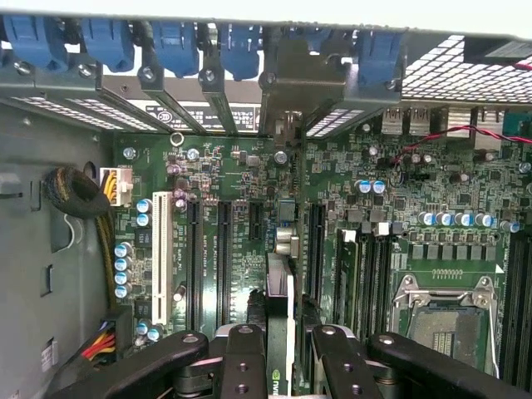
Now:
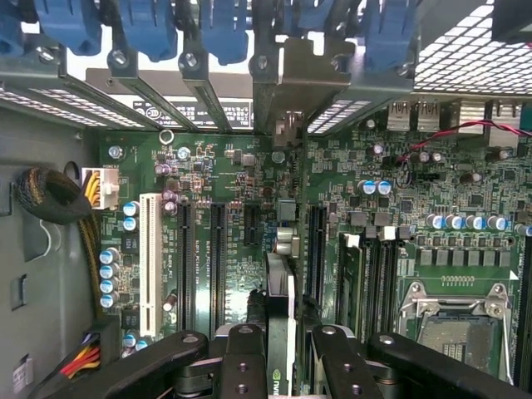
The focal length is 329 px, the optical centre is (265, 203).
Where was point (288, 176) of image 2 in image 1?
[289, 176]
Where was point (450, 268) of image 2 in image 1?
[440, 261]
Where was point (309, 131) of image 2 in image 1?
[309, 134]
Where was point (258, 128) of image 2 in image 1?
[262, 131]
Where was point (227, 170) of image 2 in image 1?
[233, 170]
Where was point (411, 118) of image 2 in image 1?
[404, 122]
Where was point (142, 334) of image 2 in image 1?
[154, 322]
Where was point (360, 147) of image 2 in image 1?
[356, 149]
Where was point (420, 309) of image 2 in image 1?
[412, 300]
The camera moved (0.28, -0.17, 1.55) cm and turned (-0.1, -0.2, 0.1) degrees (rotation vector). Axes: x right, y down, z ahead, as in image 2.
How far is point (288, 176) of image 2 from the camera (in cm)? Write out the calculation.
In image 1: (289, 176)
Lens distortion: small
With the camera's turn undone = (289, 176) rotated by (0.1, 0.2, -0.1) degrees = (290, 175)
Disparity in x = 290 − 288 = 2 px, too small to triangulate
Estimated depth ≈ 20.5 cm
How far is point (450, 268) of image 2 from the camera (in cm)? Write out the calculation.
In image 1: (440, 261)
Lens distortion: small
With the camera's turn undone = (440, 261) rotated by (0.1, 0.2, -0.1) degrees = (442, 260)
Disparity in x = 442 − 450 = -8 px, too small to triangulate
Estimated depth ≈ 21.2 cm
